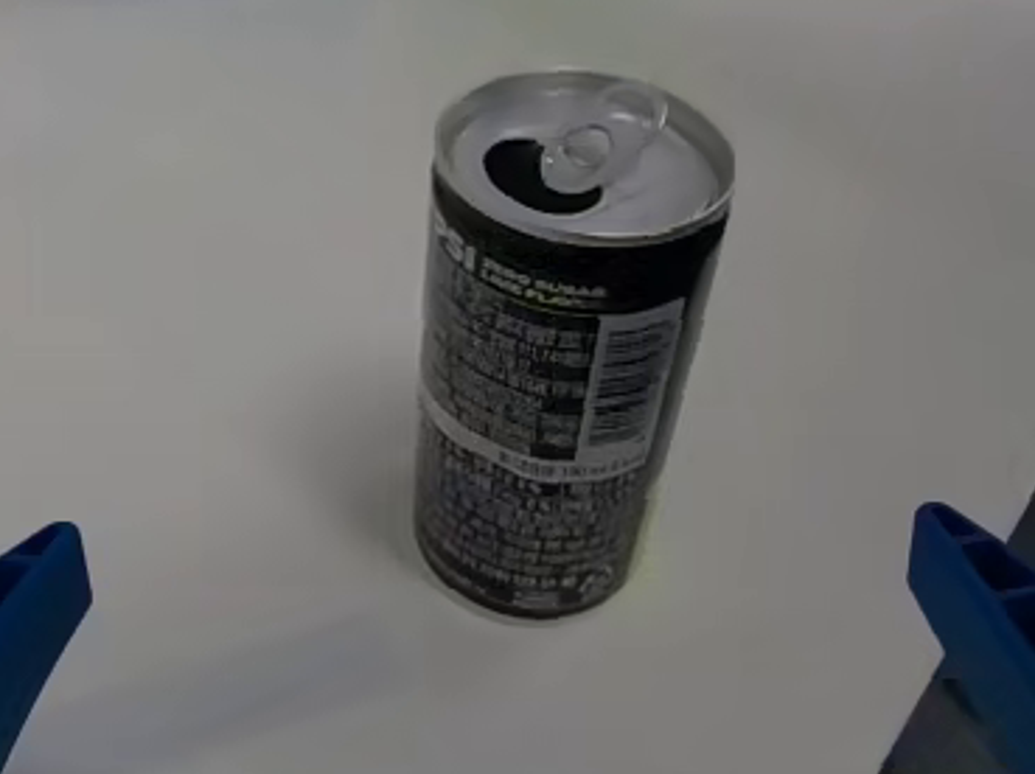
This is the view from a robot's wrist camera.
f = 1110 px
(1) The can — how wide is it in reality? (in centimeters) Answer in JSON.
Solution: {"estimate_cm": 4.9}
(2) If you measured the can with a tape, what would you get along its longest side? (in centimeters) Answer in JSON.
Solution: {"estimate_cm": 11.1}
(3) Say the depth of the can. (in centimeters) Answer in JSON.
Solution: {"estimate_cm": 18.3}
